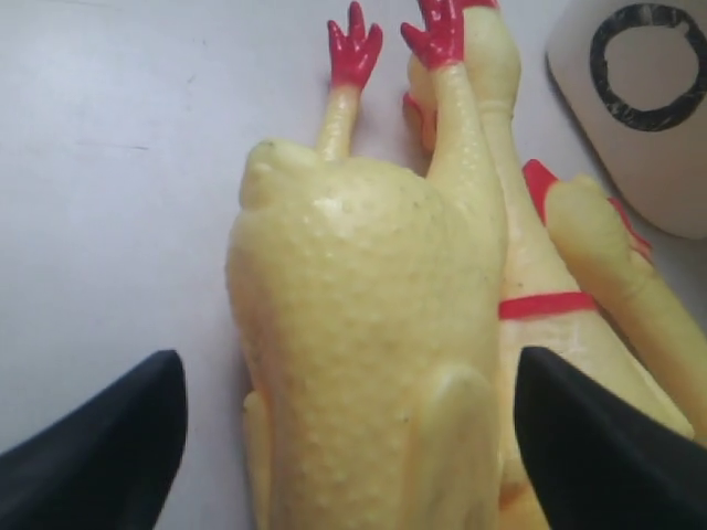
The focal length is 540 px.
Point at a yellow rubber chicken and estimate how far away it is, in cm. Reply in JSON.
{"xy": [365, 269], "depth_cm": 12.8}
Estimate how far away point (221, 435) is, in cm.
18.2
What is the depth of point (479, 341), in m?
0.138
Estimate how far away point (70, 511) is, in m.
0.066
